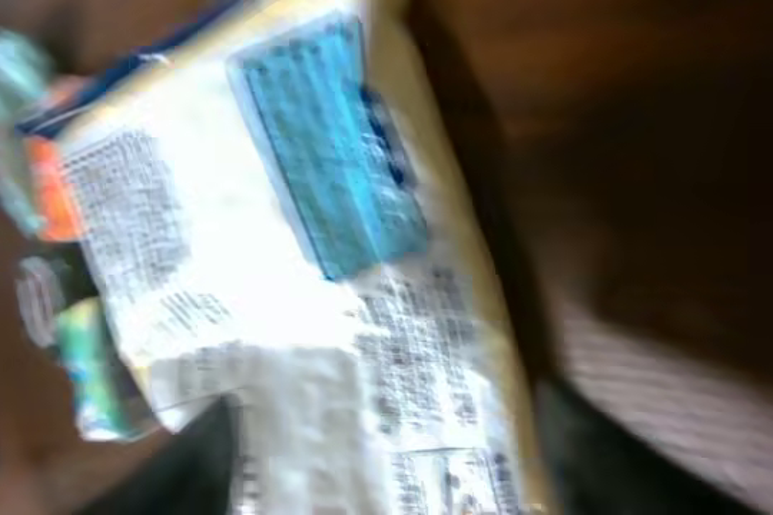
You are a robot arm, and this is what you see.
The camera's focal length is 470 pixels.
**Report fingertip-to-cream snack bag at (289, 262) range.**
4.2 cm

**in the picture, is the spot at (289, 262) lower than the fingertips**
no

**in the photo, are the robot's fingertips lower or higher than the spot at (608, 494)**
higher

